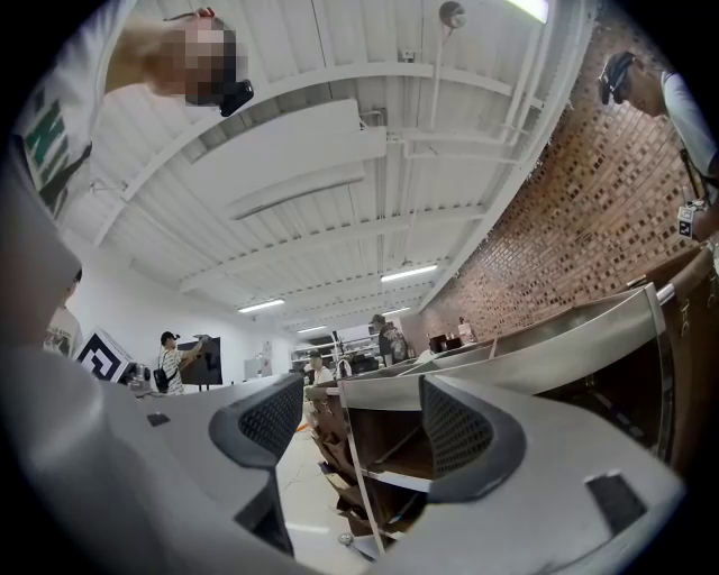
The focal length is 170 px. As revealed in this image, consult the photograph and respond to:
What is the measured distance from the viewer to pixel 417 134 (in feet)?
3.623

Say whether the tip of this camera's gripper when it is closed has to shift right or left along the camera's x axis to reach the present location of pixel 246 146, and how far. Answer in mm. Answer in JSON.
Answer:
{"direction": "left", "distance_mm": 845}

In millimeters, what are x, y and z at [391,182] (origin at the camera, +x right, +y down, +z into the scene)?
(362, -1281, 1831)

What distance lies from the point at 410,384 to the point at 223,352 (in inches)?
182.13

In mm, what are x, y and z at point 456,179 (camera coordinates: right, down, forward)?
(1272, -1468, 1861)

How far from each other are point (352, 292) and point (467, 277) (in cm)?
273.9

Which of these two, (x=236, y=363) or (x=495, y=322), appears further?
(x=236, y=363)

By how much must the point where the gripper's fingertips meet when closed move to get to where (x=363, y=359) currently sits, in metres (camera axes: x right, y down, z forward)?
(0.057, 1.728, 3.950)

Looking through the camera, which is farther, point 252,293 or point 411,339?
point 411,339

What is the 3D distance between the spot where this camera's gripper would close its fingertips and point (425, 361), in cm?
61.2

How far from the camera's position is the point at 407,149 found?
1173mm

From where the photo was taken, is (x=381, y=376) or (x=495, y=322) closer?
(x=381, y=376)

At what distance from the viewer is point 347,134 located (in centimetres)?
100.5

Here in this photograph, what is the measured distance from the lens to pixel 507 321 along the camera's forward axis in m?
2.304

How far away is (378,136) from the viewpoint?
105.0cm

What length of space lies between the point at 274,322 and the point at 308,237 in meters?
3.345

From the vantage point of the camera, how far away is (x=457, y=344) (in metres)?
3.990

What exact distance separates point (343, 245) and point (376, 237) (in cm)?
58.1

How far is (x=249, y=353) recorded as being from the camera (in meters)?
4.036

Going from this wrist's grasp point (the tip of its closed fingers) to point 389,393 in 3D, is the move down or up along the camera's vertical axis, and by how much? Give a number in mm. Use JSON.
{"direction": "down", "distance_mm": 194}

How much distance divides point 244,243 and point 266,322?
117.95 inches

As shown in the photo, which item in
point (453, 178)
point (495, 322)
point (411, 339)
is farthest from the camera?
point (411, 339)

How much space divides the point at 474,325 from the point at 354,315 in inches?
114.54

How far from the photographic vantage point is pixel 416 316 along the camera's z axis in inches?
195.89

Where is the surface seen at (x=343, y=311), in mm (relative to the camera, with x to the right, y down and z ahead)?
(-481, 604, 4430)

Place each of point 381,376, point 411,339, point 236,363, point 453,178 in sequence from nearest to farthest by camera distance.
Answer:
point 381,376 < point 453,178 < point 236,363 < point 411,339

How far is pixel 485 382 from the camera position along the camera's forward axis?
9.13 inches
